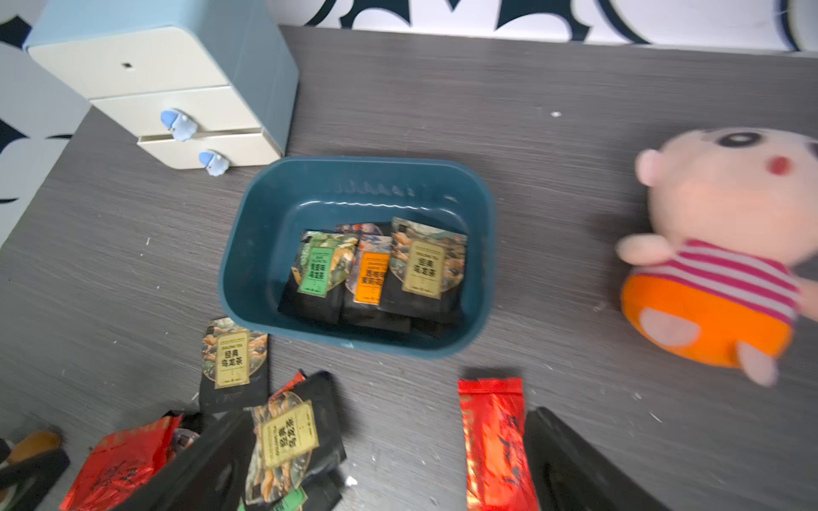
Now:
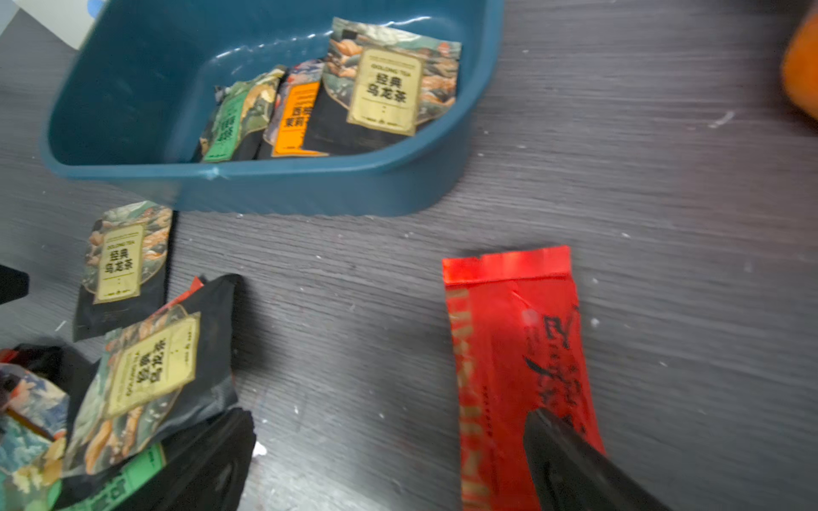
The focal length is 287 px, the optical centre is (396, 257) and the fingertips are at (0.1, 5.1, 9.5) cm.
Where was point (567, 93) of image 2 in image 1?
[525, 275]
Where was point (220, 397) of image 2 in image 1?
[338, 457]
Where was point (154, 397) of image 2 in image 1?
[295, 456]
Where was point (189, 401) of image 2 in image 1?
[321, 459]
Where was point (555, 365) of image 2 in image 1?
[512, 441]
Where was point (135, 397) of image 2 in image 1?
[282, 456]
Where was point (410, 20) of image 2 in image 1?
[435, 208]
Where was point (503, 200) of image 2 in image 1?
[489, 339]
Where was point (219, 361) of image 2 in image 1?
[333, 435]
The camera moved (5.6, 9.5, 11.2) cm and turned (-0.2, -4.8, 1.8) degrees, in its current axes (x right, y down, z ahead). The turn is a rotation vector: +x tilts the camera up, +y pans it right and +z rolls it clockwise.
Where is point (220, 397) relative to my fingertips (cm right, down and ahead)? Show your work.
Match in image 1: (338, 457)
Lens distortion: small
Without the rotation = (338, 457) rotated by (0.2, 4.8, -1.8) degrees = (369, 454)
Parallax in x = 369 - 220 = 149 px
Pixels from centre = 369 - 396 = -27 px
Depth = (focal length * move right - pixels from centre * move ahead) / parallax = (287 * 5.6 - (-27) * 11.2) / 149 = (1607.2 - (-302.4)) / 149 = 1909.6 / 149 = 12.8 cm
Right of the camera: about -7.9 cm
Down from the camera: about 5.9 cm
Offset = (right, down, depth) - fingertips = (-7.9, 5.9, 12.8) - (0.1, 5.1, 9.5) = (-8.0, 0.8, 3.3) cm
Between the fingers? no
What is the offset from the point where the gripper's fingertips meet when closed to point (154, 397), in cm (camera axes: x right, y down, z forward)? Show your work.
Match in image 1: (295, 456)
Lens distortion: small
Without the rotation = (295, 456) rotated by (0.2, 4.8, -1.8) degrees = (328, 452)
Parallax in x = 328 - 154 = 174 px
Pixels from centre = 328 - 396 = -68 px
Depth = (focal length * move right - pixels from centre * move ahead) / parallax = (287 * 5.6 - (-68) * 11.2) / 174 = (1607.2 - (-761.6)) / 174 = 2368.8 / 174 = 13.6 cm
Right of the camera: about -11.5 cm
Down from the camera: about 6.2 cm
Offset = (right, down, depth) - fingertips = (-11.5, 6.2, 13.6) - (0.1, 5.1, 9.5) = (-11.6, 1.1, 4.1) cm
Between the fingers? no
